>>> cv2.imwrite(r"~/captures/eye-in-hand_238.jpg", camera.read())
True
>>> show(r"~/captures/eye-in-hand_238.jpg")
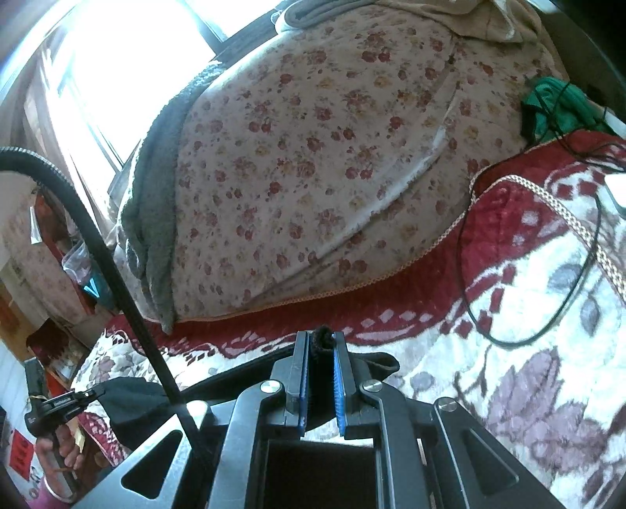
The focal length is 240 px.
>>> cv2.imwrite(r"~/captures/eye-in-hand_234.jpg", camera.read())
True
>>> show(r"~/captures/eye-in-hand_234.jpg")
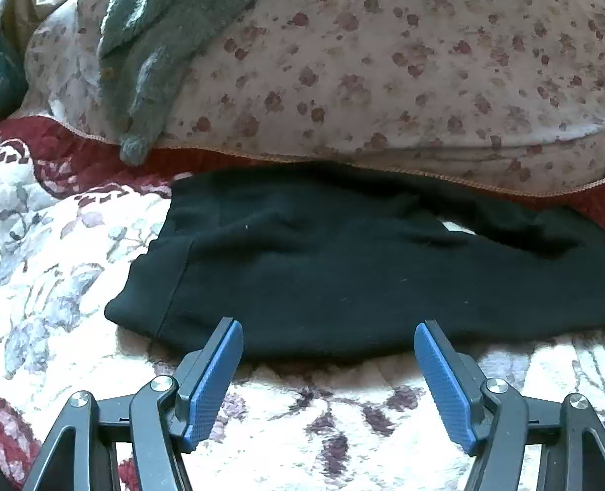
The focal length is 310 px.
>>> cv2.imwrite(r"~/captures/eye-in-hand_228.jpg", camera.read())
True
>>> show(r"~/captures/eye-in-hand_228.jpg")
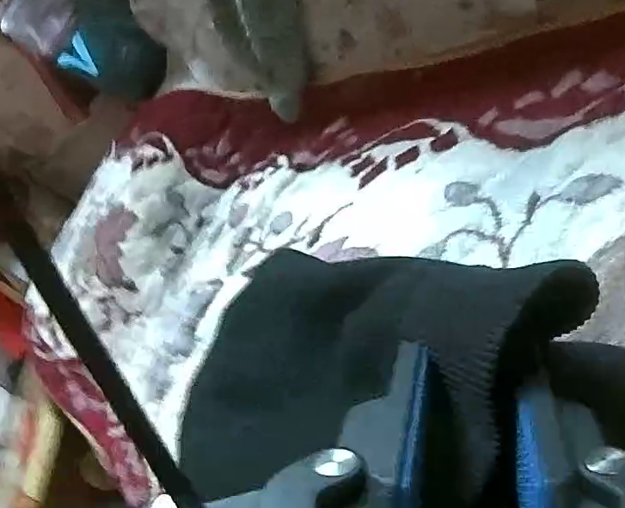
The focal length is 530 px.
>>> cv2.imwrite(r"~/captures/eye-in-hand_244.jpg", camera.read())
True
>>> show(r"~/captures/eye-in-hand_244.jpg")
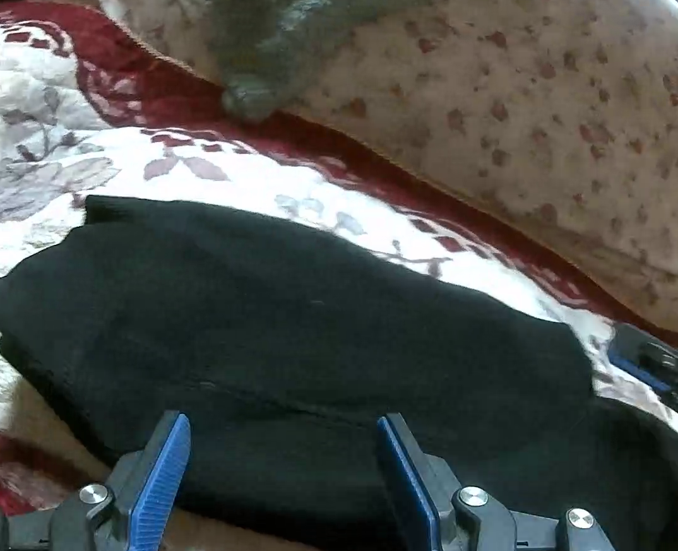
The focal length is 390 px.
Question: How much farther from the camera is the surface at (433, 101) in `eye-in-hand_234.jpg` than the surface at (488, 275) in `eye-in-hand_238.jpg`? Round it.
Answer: 16 cm

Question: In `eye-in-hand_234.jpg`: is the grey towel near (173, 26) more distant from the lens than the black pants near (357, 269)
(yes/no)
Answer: yes

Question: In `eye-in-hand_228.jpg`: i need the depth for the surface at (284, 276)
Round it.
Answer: 24 cm

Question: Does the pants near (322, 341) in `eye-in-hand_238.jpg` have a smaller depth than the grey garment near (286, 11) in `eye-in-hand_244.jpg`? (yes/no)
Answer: yes

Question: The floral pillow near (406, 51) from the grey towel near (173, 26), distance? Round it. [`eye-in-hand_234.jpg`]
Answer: 36 cm

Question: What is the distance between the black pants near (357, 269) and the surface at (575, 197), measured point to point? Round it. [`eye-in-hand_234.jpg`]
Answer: 43 cm

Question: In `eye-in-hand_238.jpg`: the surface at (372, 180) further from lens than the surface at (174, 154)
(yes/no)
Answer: no

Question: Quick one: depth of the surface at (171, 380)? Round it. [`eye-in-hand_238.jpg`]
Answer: 6 cm

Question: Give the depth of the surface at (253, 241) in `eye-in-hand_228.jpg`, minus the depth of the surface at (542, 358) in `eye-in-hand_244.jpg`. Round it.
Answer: 28 cm

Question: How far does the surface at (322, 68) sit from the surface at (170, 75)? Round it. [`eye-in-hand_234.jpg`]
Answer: 23 cm

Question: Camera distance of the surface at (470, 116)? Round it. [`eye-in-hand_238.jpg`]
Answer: 25 cm

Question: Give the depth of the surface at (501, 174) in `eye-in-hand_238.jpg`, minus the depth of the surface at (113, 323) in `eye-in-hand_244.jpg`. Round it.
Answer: 10 cm

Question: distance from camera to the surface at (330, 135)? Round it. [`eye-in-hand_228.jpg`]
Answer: 50 cm

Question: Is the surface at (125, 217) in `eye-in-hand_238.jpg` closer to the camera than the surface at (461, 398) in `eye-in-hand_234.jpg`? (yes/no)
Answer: no

